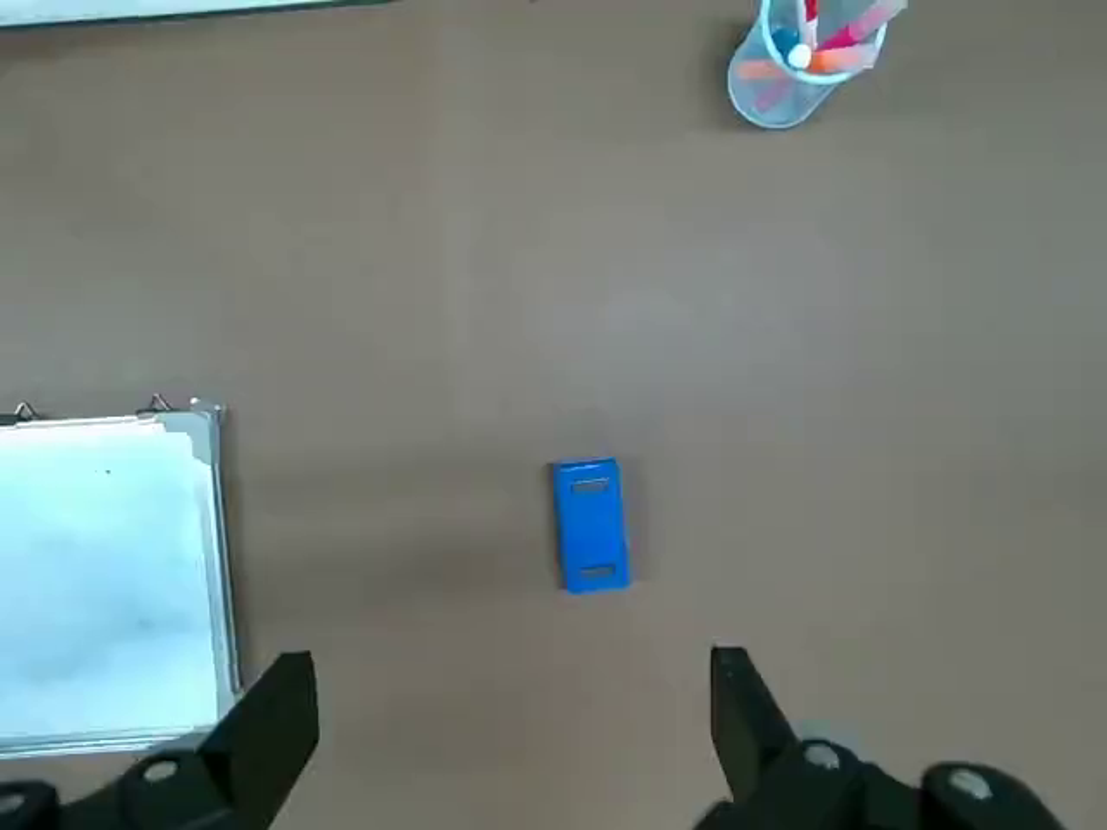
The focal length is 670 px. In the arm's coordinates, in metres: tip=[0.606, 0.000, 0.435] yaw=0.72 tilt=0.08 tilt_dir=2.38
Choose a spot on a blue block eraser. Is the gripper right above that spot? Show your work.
Blue block eraser: at (585, 485)
Going straight down, the gripper lands at: (551, 461)
Error right in the picture ≈ 0.029 m
Error up in the picture ≈ -0.016 m
Picture right, in the arm's axes = (cos(yaw), sin(yaw)) = (cos(0.72), sin(0.72)) = (0.752, 0.659)
Picture up, in the arm's axes = (-sin(yaw), cos(yaw)) = (-0.659, 0.752)
Move = error right * picture right + error up * picture up = 0.029 * (0.752, 0.659) + (-0.016) * (-0.659, 0.752) = (0.032, 0.007) m
New position = tip + move = (0.606, 0.000) + (0.032, 0.007) = (0.638, 0.007) m
Length of the move = sqrt(0.032^2 + 0.007^2) = 0.033 m
Lined up (within 0.02 m)? 0.033 >= 0.02, so no
